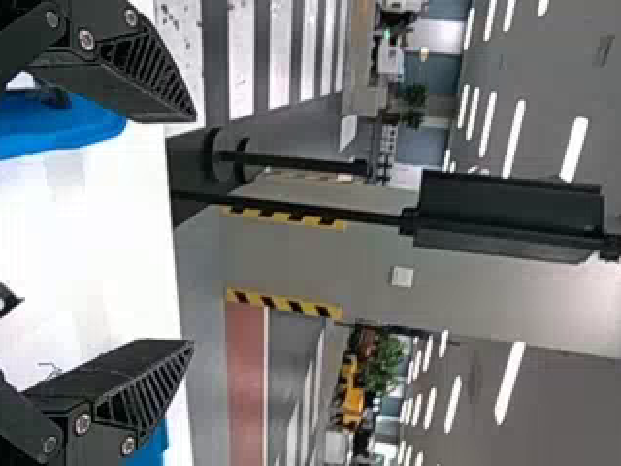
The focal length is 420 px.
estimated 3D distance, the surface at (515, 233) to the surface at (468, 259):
86 cm
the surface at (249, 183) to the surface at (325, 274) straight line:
88 cm
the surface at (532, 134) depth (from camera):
523 cm
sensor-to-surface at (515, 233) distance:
156 cm
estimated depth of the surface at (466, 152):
962 cm
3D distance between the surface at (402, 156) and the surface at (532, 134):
787 cm
